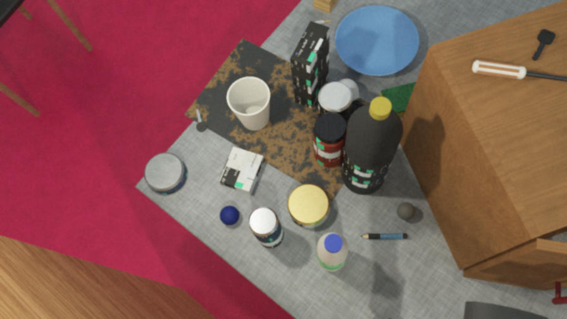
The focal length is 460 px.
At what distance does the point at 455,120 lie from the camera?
672mm

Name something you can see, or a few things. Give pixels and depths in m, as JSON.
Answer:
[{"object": "box", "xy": [311, 64], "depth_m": 0.854}, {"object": "cup", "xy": [250, 102], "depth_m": 1.008}, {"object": "can", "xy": [166, 173], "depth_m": 0.953}]

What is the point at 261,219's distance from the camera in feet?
2.629

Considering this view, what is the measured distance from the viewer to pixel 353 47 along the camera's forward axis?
1.058 meters

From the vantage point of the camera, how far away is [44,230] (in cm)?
184.8

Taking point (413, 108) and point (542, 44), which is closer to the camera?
point (542, 44)

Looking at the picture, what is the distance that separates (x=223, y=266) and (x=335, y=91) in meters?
1.060

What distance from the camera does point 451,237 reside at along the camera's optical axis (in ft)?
2.807

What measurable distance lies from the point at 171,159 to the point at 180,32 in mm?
1326

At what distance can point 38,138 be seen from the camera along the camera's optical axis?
1.994 metres

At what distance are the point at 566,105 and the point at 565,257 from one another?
20.6 cm

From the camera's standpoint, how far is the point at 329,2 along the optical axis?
106.0 centimetres

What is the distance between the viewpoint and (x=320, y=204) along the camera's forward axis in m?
0.902

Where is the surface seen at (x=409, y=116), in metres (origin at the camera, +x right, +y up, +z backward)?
(0.234, 0.081, -0.859)

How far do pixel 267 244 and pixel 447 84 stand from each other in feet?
1.420

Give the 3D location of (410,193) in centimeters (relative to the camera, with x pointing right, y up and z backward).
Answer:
(25.7, -6.8, -93.3)

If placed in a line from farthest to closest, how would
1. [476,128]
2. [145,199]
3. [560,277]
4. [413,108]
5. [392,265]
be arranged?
[145,199]
[392,265]
[413,108]
[560,277]
[476,128]

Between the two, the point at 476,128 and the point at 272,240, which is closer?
the point at 476,128
